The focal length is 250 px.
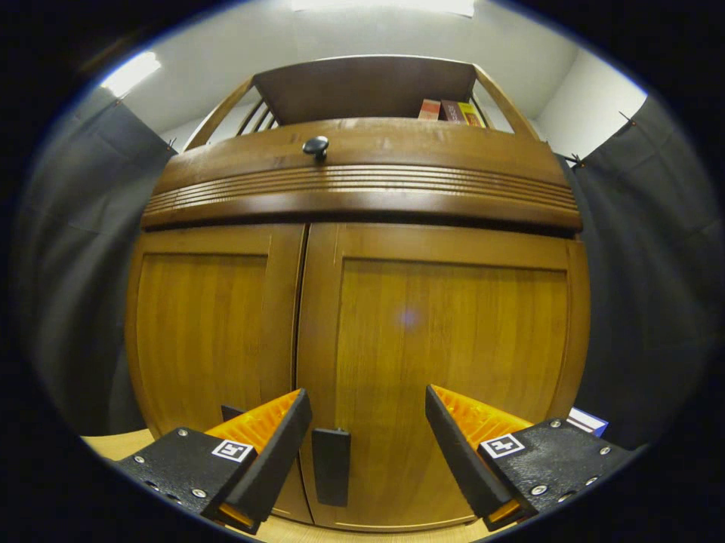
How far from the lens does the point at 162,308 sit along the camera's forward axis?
22.0 cm

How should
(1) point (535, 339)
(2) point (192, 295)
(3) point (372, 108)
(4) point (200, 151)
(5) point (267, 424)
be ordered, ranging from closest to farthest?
(5) point (267, 424) < (1) point (535, 339) < (2) point (192, 295) < (4) point (200, 151) < (3) point (372, 108)

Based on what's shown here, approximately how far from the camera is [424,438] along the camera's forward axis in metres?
0.166

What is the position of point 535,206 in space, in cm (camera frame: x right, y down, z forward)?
(17.4, -7.6, 18.9)

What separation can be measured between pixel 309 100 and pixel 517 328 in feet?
2.604

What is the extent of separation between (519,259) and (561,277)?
0.187ft

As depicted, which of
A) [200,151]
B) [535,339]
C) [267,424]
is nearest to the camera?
[267,424]

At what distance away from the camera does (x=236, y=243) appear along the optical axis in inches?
8.64

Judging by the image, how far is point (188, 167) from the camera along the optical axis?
10.15 inches

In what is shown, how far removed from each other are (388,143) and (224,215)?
0.196m

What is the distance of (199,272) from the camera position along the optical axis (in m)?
0.221

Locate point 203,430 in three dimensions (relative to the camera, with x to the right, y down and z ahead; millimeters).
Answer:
(-198, 222, 186)

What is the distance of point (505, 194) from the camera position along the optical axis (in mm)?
196

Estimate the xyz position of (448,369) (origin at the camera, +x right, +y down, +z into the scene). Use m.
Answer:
(0.073, 0.094, 0.179)

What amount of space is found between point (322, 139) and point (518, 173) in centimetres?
21.2

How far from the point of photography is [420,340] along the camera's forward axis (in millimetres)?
188

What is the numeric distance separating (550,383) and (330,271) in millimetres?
251

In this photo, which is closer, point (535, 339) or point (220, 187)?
point (535, 339)

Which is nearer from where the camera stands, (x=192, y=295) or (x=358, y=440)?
(x=358, y=440)

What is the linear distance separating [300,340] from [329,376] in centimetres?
4.4

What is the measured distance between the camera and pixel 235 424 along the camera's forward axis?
0.087m

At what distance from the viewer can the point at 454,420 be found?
0.095 meters

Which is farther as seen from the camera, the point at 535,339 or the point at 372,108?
the point at 372,108
